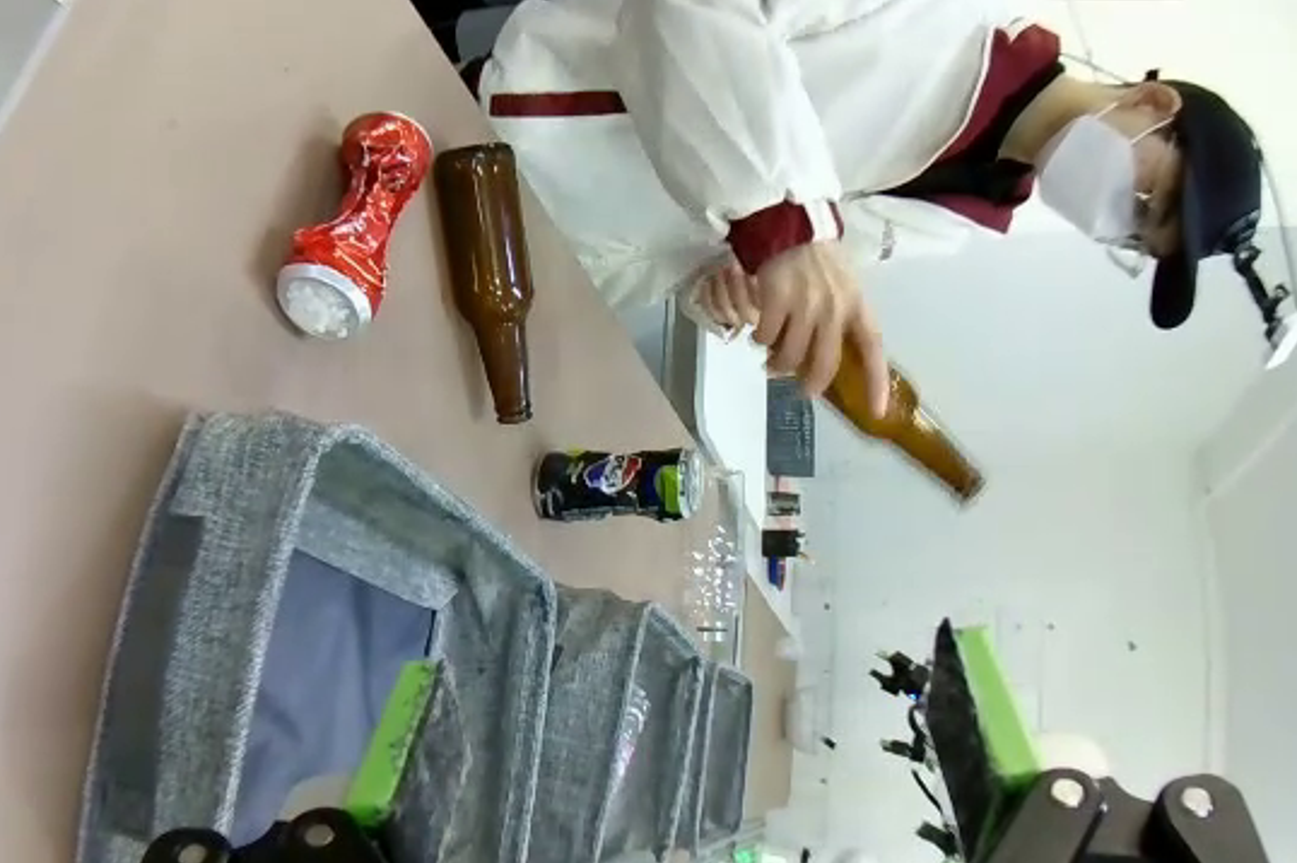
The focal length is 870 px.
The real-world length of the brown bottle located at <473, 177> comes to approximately 19.1 centimetres.
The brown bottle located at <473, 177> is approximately 5.4 centimetres in width.
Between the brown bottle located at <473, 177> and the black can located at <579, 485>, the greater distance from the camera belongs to the black can.
